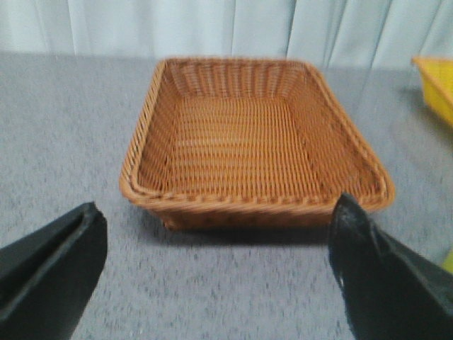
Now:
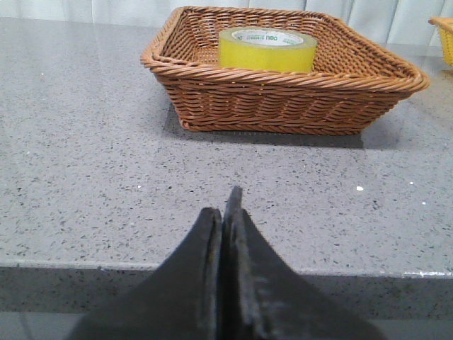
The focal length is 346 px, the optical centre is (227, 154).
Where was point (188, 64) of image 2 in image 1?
[165, 197]
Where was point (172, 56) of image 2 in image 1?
[153, 143]
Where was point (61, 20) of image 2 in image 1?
[42, 52]
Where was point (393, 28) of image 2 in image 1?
[375, 54]
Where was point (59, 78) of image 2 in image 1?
[43, 155]
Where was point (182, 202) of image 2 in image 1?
out of view
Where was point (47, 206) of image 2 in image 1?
out of view
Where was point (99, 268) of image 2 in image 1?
out of view
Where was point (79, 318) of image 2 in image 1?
out of view
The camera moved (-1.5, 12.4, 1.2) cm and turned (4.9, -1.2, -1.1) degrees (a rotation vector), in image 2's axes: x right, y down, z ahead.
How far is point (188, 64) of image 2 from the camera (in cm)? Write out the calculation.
Same point in image 1: (165, 197)
Lens distortion: small
With the camera's turn undone = (165, 197) rotated by (-4.9, 1.2, 1.1) degrees = (171, 226)
Disparity in y = 226 - 64 = 162 px
Pixels from centre = 226 - 154 = 72 px
Depth = (focal length * move down - pixels from centre * move ahead) / disparity = (346 * 12.4 - 72 * 1.2) / 162 = (4290.4 - 86.4) / 162 = 4204 / 162 = 26.0 cm
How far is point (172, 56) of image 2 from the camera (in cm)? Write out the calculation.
Same point in image 1: (153, 143)
Lens distortion: small
With the camera's turn undone = (153, 143) rotated by (-4.9, 1.2, 1.1) degrees = (160, 171)
Disparity in y = 171 - 56 = 115 px
Pixels from centre = 171 - 154 = 17 px
Depth = (focal length * move down - pixels from centre * move ahead) / disparity = (346 * 12.4 - 17 * 1.2) / 115 = (4290.4 - 20.4) / 115 = 4270 / 115 = 37.1 cm
